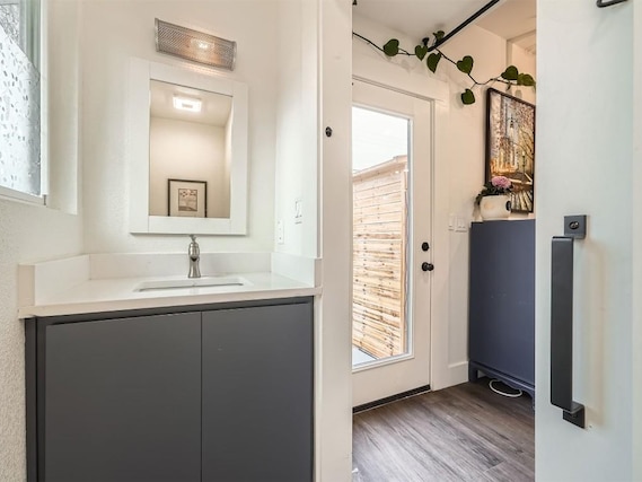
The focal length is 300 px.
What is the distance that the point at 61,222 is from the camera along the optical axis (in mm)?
1122

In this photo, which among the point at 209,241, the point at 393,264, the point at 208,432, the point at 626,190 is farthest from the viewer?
the point at 393,264

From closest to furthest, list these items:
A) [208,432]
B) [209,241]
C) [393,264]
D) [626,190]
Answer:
[626,190]
[208,432]
[209,241]
[393,264]

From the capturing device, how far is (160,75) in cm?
149

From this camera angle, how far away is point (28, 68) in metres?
1.04

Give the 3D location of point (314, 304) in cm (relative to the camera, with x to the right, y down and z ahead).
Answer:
(-3, 26, 123)

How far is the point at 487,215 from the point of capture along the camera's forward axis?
85.3 inches

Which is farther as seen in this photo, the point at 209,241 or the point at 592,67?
the point at 209,241

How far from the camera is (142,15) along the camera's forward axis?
1.46m

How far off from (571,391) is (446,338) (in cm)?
178

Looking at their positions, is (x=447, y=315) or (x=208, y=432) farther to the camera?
(x=447, y=315)

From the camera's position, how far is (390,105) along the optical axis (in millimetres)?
1938

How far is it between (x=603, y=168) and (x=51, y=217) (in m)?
1.49

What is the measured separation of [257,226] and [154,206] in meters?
0.53

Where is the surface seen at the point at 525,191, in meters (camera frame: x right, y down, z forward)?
(1.67, -0.40, 2.46)

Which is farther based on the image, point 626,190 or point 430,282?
point 430,282

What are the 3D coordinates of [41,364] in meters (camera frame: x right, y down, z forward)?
(-0.81, 0.35, 0.85)

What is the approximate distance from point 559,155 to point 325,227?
0.81 m

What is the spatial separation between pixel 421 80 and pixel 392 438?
219cm

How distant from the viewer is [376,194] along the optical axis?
1.97m

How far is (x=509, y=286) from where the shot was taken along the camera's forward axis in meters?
1.97

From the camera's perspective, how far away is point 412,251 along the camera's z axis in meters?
2.02

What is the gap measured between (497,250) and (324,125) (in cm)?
154
